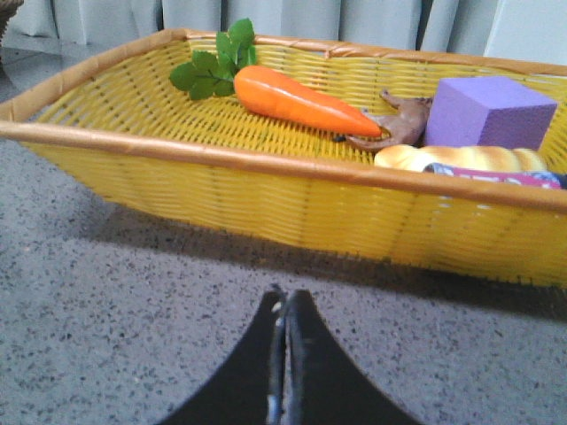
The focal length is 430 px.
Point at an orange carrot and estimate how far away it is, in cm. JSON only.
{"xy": [267, 92], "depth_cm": 38.0}
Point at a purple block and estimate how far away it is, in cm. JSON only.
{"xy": [489, 111], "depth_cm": 29.8}
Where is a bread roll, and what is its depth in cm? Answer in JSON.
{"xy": [404, 157], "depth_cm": 29.2}
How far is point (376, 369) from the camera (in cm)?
18.2
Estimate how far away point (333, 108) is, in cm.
35.7
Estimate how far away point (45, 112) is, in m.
0.241
